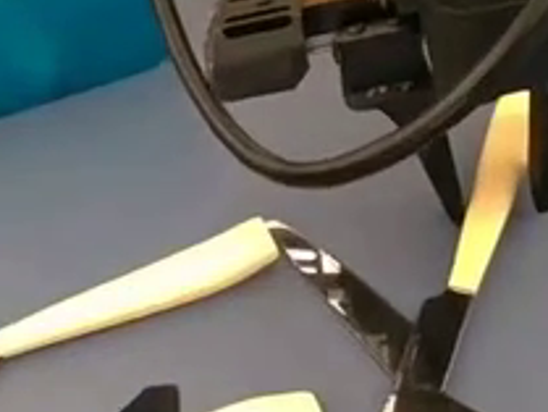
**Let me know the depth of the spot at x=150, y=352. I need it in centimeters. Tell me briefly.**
30.6 centimeters from the camera.

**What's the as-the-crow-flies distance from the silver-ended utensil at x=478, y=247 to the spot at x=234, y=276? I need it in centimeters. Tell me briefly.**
8.9 centimeters

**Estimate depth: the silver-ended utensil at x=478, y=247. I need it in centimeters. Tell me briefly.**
Maybe 31.8 centimeters.

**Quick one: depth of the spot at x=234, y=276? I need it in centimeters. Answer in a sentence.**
The spot at x=234, y=276 sits about 31.8 centimeters away.

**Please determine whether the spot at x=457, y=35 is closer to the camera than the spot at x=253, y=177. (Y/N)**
Y.

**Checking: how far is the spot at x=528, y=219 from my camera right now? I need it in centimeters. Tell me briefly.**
Roughly 33.4 centimeters from the viewpoint.

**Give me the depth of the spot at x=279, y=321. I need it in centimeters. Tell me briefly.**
Somewhere near 31.1 centimeters.

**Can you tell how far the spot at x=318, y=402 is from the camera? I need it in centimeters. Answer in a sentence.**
It's roughly 28.8 centimeters from the lens.

